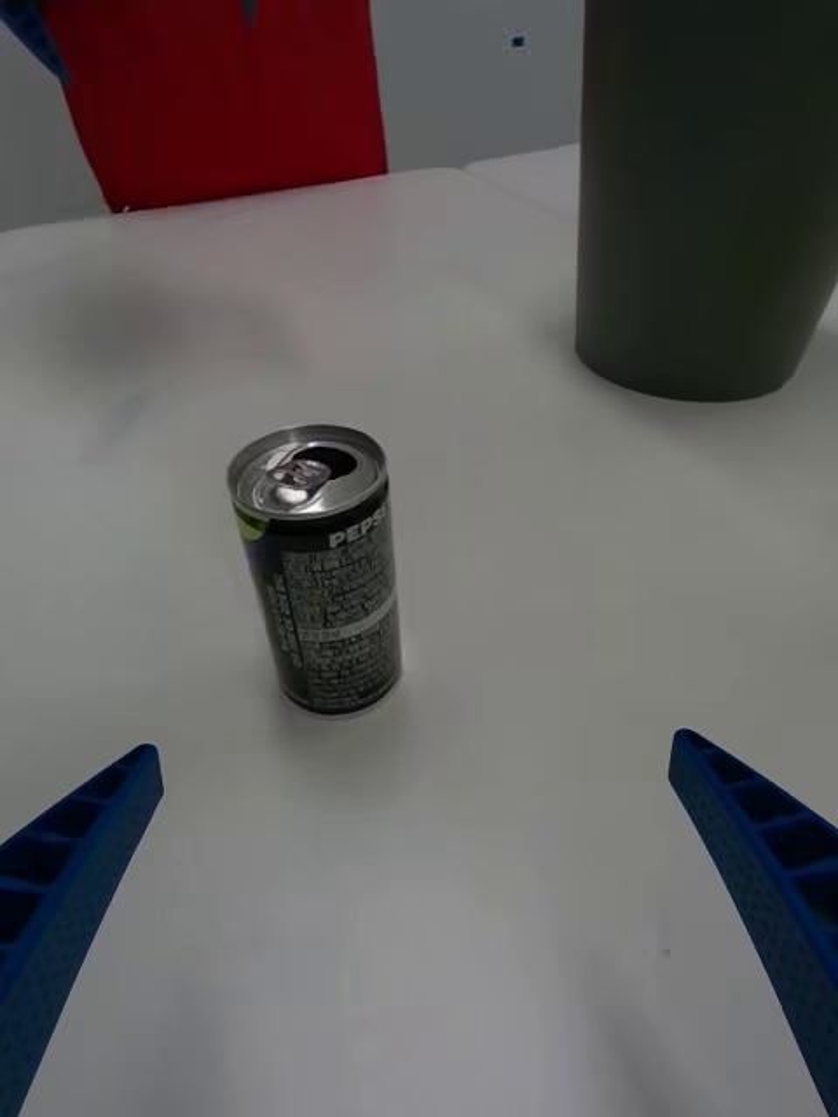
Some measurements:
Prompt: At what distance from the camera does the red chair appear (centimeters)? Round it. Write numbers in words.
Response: Seventy-seven centimetres

